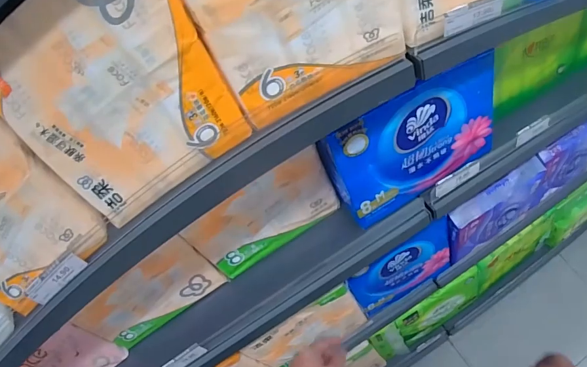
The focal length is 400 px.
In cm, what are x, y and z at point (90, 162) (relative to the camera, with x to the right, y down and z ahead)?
(-21.4, -2.8, 38.2)

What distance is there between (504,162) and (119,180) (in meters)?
0.694

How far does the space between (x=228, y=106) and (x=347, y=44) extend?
0.472ft

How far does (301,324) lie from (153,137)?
0.586 meters

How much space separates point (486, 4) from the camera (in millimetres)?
443

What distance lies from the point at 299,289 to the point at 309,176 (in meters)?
0.209

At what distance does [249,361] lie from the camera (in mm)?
834

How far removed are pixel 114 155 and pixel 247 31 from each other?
0.180 metres

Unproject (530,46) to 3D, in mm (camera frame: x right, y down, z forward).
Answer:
(436, -286, 654)

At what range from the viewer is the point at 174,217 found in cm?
46.5

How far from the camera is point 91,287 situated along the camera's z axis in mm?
451

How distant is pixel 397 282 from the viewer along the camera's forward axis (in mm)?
921

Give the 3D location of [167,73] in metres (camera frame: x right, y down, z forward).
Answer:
(-0.125, -0.106, 0.366)

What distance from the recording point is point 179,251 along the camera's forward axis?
2.222 ft

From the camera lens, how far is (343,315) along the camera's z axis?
923 millimetres

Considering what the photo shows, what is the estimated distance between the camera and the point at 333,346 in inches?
22.69

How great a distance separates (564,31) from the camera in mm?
637
